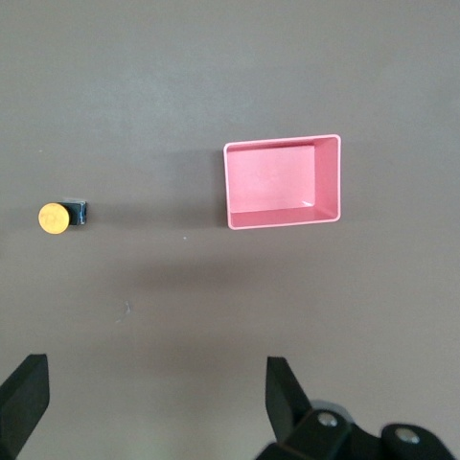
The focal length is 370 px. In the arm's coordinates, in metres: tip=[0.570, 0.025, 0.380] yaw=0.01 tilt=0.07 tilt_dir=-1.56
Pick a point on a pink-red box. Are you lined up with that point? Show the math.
Pink-red box: pixel (282, 181)
Spot straight below the gripper: (175, 224)
Error right in the picture ≈ 0.154 m
Error up in the picture ≈ 0.061 m
Picture right, in the arm's axes = (cos(yaw), sin(yaw)) = (cos(0.01), sin(0.01)) = (1.000, 0.010)
Picture up, in the arm's axes = (-sin(yaw), cos(yaw)) = (-0.010, 1.000)
Move = error right · picture right + error up · picture up = 0.154 · (1.000, 0.010) + 0.061 · (-0.010, 1.000) = (0.153, 0.063) m
Target = tip + move = (0.570, 0.025) + (0.153, 0.063) = (0.723, 0.088) m
Distance to move = √(0.153² + 0.063²) = 0.165 m
Lined up (within 0.02 m)? 0.165 ≥ 0.02, so no
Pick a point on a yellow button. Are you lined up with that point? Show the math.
Yellow button: pixel (54, 218)
Spot straight below the gripper: (175, 224)
Error right in the picture ≈ -0.149 m
Error up in the picture ≈ 0.024 m
Picture right, in the arm's axes = (cos(yaw), sin(yaw)) = (cos(0.01), sin(0.01)) = (1.000, 0.010)
Picture up, in the arm's axes = (-sin(yaw), cos(yaw)) = (-0.010, 1.000)
Move = error right · picture right + error up · picture up = -0.149 · (1.000, 0.010) + 0.024 · (-0.010, 1.000) = (-0.149, 0.023) m
Target = tip + move = (0.570, 0.025) + (-0.149, 0.023) = (0.421, 0.048) m
Distance to move = √((-0.149)² + 0.023²) = 0.151 m
Lined up (within 0.02 m)? 0.151 ≥ 0.02, so no
